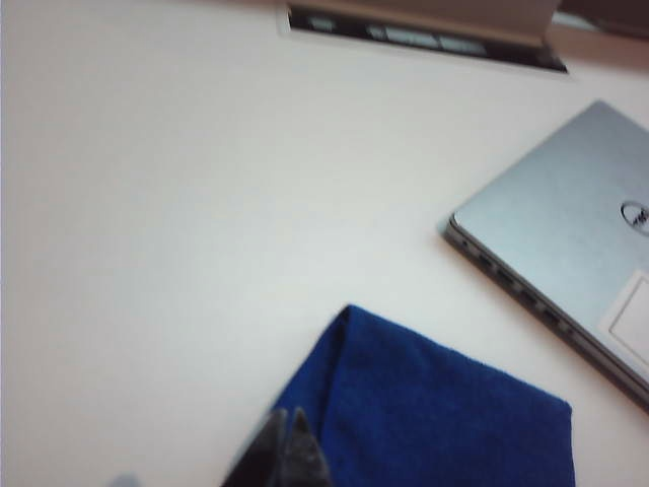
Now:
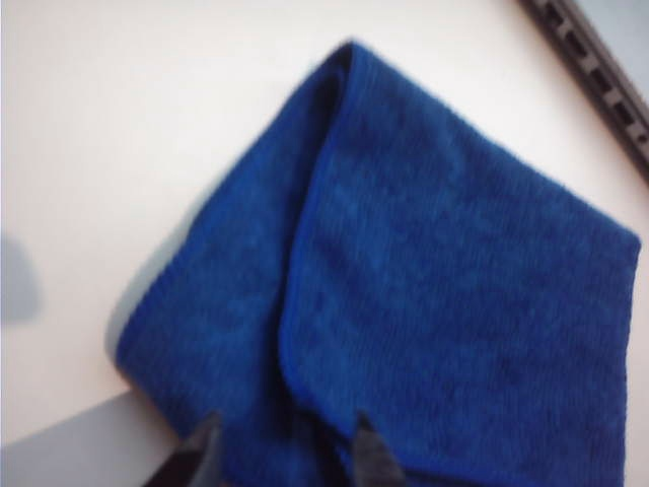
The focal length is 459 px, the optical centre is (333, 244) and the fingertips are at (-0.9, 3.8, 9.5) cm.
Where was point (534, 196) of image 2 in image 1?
[483, 382]
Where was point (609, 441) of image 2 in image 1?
out of view
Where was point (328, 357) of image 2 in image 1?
out of view
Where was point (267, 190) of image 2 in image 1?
[307, 394]
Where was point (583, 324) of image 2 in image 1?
[533, 470]
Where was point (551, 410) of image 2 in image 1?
out of view
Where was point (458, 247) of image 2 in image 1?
[432, 420]
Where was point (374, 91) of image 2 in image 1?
[364, 330]
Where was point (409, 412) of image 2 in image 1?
out of view
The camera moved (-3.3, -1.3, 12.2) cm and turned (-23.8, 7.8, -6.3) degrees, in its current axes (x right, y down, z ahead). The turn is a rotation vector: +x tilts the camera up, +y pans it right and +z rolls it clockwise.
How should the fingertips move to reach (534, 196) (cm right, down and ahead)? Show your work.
In image 1: (483, 382)
Lens distortion: small
Without the rotation = (483, 382) rotated by (23.8, -7.8, 6.3) degrees = (407, 197)
Parallax in x = 407 − 534 = -127 px
Pixels from centre = 407 − 333 = 74 px
Depth = (focal length × move right − pixels from centre × move ahead) / parallax = (459 × (-3.3) − 74 × 12.2) / (-127) = (-1514.7 − 902.8) / (-127) = -2417.5 / (-127) = 19.0 cm
Right of the camera = (x − centre x) × depth / focal length = (534 − 333) × 19.0 / 459 = 8.3 cm
Down from the camera = (y − centre y) × depth / focal length = (196 − 244) × 19.0 / 459 = -2.0 cm
Offset = (right, down, depth) − fingertips = (8.3, -2.0, 19.0) − (-0.9, 3.8, 9.5) = (9.2, -5.8, 9.5) cm
Between the fingers? no
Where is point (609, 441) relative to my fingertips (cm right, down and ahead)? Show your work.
In image 1: out of view, so can't triangulate
Depth by eye ≈ 17.2 cm
Right of the camera = (x − centre x) × depth / focal length = (609 − 333) × 17.2 / 459 = 10.3 cm
Down from the camera = (y − centre y) × depth / focal length = (441 − 244) × 17.2 / 459 = 7.4 cm
Offset = (right, down, depth) − fingertips = (10.3, 7.4, 17.2) − (-0.9, 3.8, 9.5) = (11.2, 3.6, 7.7) cm
Between the fingers? no
